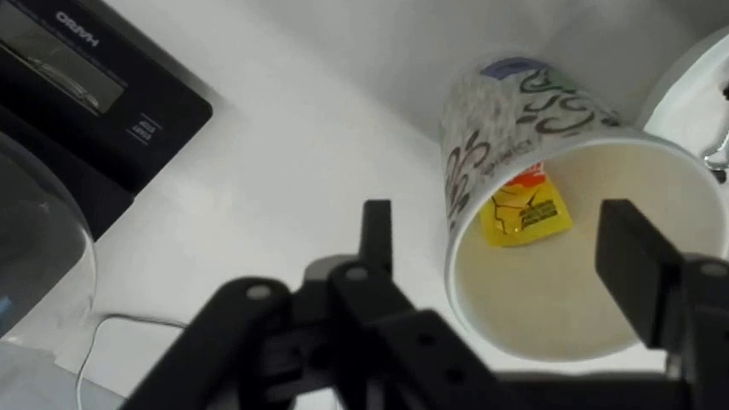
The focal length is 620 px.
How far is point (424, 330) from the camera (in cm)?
9.7
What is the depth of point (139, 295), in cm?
32.2
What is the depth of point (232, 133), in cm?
28.3
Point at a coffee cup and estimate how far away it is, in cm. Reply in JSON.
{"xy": [573, 173], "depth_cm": 24.2}
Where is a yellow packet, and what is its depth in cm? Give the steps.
Location: (529, 207)
Edge pixels: (483, 236), (559, 193)
Size in the image = sqrt((559 - 483)^2 + (236 - 193)^2) = 87 px
Physical size: about 3.3 cm
Distance from the camera = focal length * physical size / size in the image = 620 * 3.3 / 87 = 23.5 cm
